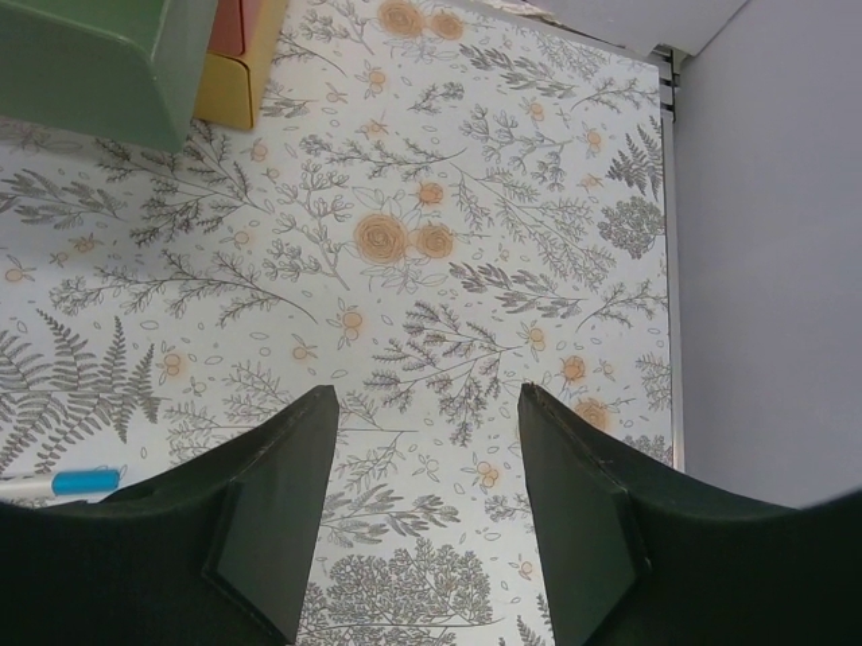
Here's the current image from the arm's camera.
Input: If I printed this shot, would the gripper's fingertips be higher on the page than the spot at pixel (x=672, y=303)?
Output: No.
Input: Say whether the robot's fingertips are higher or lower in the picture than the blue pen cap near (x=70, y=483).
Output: In the picture, the robot's fingertips appear higher than the blue pen cap near (x=70, y=483).
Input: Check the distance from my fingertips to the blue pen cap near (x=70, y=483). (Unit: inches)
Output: The blue pen cap near (x=70, y=483) is 10.0 inches away.
